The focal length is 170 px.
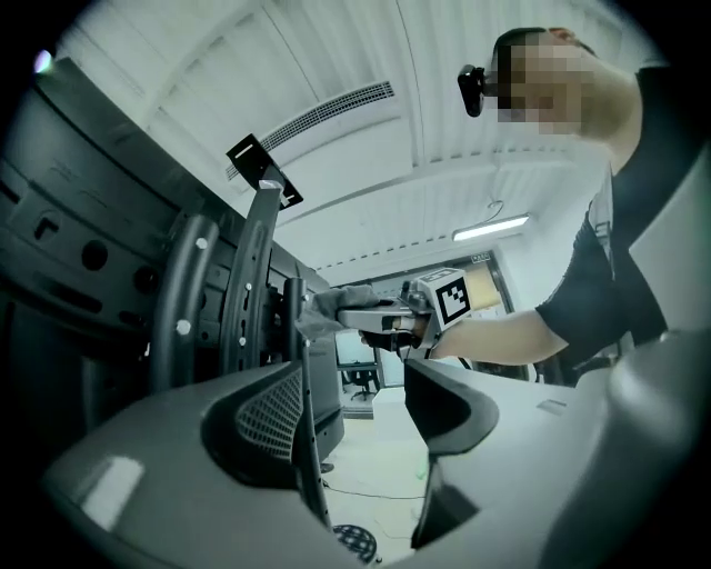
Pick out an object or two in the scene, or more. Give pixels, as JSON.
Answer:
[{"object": "thin rod", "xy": [302, 445]}]

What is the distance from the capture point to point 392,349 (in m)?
0.252

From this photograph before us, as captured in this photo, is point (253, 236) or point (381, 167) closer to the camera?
point (253, 236)

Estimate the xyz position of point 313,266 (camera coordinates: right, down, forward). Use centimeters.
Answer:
(-86.0, -30.9, 338.7)

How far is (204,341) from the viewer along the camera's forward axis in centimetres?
16.9

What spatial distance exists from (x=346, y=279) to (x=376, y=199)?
194.0 cm

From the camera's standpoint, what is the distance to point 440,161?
1450 mm

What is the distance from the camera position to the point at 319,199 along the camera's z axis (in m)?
1.444

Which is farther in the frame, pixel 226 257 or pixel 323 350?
pixel 323 350

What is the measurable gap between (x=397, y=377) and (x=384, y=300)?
3224 millimetres

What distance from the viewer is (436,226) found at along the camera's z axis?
8.318ft

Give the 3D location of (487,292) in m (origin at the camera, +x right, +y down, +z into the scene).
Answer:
(2.543, 0.227, 2.771)

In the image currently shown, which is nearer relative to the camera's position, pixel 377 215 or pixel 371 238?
pixel 377 215

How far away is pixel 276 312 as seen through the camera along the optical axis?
1.063 feet

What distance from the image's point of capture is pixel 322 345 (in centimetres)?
47.1

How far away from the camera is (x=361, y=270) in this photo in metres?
3.332

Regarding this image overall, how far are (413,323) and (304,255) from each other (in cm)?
296.4

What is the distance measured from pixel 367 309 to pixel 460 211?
276.2 cm
